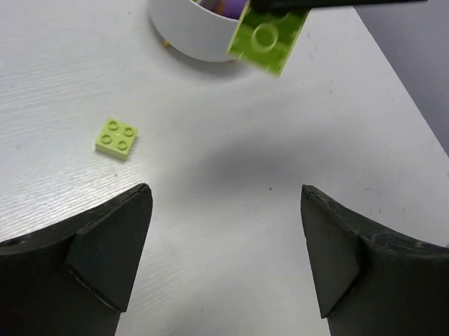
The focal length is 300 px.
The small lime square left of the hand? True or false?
True
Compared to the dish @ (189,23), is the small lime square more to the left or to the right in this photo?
left
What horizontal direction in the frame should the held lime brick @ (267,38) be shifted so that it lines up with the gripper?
left
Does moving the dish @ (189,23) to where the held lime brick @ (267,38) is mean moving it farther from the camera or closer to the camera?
closer
